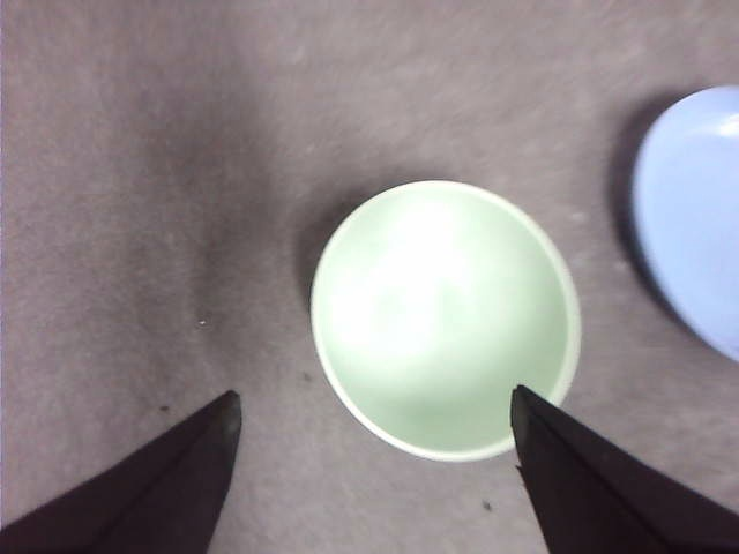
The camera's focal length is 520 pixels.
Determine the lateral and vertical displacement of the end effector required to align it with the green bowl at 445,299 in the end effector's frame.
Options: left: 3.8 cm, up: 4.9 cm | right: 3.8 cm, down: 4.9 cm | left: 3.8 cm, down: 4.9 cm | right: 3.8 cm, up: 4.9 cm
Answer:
right: 3.8 cm, down: 4.9 cm
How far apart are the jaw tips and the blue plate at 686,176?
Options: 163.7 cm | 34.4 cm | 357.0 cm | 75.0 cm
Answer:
34.4 cm
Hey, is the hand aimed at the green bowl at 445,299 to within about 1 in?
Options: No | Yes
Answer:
No
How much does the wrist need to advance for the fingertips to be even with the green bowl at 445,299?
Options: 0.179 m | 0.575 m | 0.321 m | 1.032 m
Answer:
0.179 m
